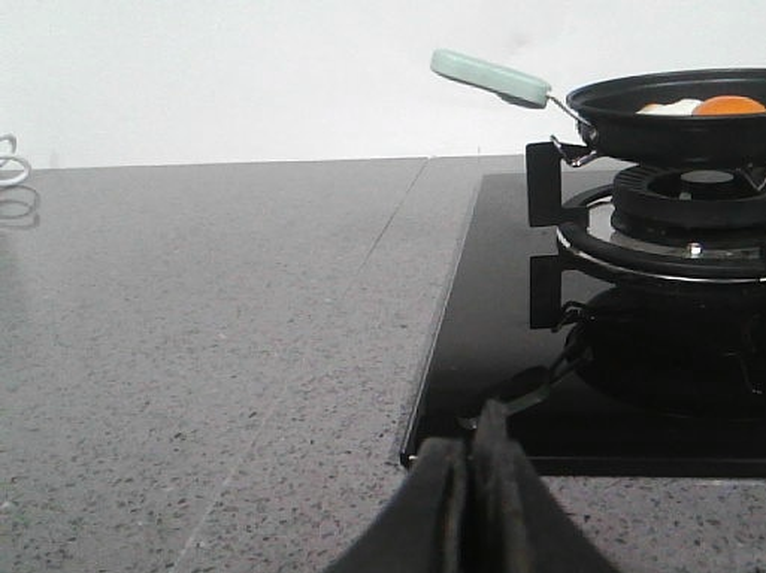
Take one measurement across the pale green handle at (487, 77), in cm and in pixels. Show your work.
Actual size ≈ 6.3 cm
Edges: (432, 59), (547, 97)
Size in the image = √((547 - 432)² + (97 - 59)²) = 121 px
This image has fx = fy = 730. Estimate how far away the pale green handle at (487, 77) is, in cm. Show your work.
Depth = focal length × actual size / size in the image = 730 × 6.3 / 121 = 38.0 cm
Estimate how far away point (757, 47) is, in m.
0.659
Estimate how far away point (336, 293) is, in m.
0.409
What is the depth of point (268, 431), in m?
0.283
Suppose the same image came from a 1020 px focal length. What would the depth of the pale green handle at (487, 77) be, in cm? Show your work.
Depth = focal length × actual size / size in the image = 1020 × 6.3 / 121 = 53.1 cm
